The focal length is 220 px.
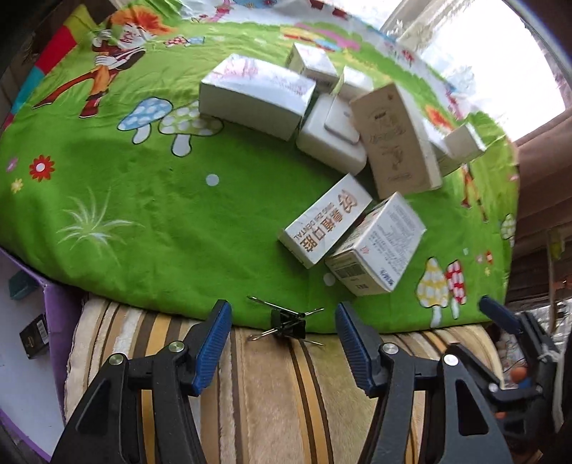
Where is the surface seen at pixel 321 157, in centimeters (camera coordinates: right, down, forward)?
(3.3, -7.5, 17.2)

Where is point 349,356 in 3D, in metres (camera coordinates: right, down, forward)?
(0.030, 0.049, 0.087)

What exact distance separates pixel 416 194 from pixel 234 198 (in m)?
0.197

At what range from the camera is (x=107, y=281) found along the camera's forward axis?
0.368ft

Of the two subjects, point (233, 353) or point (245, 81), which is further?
point (245, 81)

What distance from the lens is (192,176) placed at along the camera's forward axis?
0.146 metres

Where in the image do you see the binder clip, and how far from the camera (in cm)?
[287,323], 12.8 cm

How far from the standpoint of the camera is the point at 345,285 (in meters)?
0.158

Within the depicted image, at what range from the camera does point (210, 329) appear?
86mm

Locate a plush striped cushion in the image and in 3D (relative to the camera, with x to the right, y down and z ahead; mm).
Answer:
[271, 392], at (-6, 78, 99)

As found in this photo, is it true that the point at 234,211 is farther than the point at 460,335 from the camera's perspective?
No

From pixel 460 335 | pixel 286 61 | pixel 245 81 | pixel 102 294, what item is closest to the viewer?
pixel 102 294

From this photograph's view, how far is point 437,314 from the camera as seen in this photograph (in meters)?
0.184

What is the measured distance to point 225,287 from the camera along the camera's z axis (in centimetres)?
13.6

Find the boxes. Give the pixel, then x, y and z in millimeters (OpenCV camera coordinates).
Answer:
(323,221), at (28, -17, 148)

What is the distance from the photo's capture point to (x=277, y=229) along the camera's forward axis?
0.156 metres

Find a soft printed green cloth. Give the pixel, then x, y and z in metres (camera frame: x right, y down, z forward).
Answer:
[161, 213], at (-0.083, -0.022, 0.134)

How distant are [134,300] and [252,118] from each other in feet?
0.533

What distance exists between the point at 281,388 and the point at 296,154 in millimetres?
172

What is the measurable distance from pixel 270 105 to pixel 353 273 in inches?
5.38

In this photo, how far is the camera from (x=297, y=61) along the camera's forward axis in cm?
17.4
